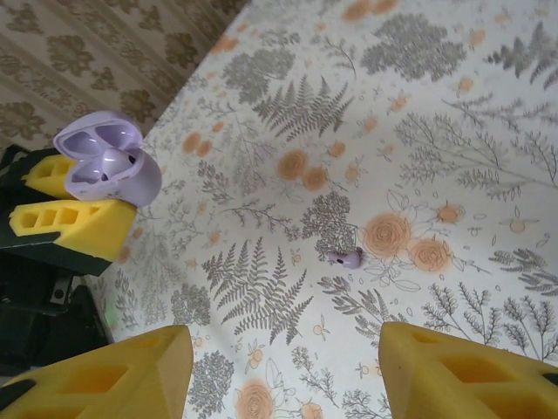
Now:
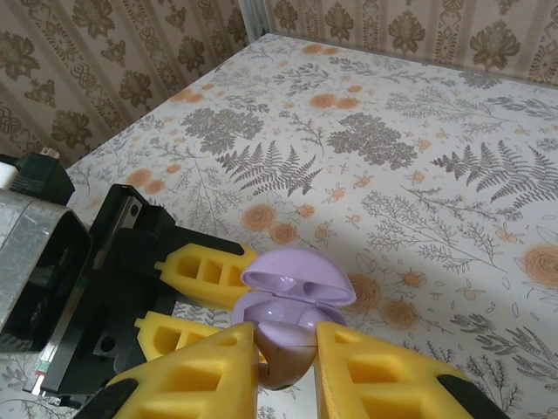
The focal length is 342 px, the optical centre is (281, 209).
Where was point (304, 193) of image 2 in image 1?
[335, 130]
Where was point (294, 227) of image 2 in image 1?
[325, 170]
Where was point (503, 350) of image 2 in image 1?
[552, 290]
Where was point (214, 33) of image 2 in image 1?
out of view
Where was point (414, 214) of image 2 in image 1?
[456, 134]
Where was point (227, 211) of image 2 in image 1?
[264, 163]
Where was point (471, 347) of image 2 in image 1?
[511, 288]
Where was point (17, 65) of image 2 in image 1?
[77, 63]
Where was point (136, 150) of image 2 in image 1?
[187, 114]
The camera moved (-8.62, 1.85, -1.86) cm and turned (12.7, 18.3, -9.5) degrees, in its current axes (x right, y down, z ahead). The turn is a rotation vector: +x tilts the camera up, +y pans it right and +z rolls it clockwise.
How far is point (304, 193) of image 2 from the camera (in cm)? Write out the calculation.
Match in image 1: (335, 130)
Lens distortion: small
Without the rotation = (335, 130) rotated by (-12.7, -18.3, 9.5) degrees = (231, 208)
Parallax in x = 231 - 304 = -73 px
Pixels from centre = 231 - 281 = -50 px
Depth = (focal length * move right - pixels from centre * move ahead) / parallax = (342 * (-8.62) - (-50) * (-1.86)) / (-73) = (-2948.04 - 93) / (-73) = -3041.04 / (-73) = 41.7 cm
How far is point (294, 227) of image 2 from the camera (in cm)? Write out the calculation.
Match in image 1: (325, 170)
Lens distortion: small
Without the rotation = (325, 170) rotated by (-12.7, -18.3, 9.5) degrees = (214, 245)
Parallax in x = 214 - 294 = -80 px
Pixels from centre = 214 - 281 = -67 px
Depth = (focal length * move right - pixels from centre * move ahead) / parallax = (342 * (-8.62) - (-67) * (-1.86)) / (-80) = (-2948.04 - 124.62) / (-80) = -3072.66 / (-80) = 38.4 cm
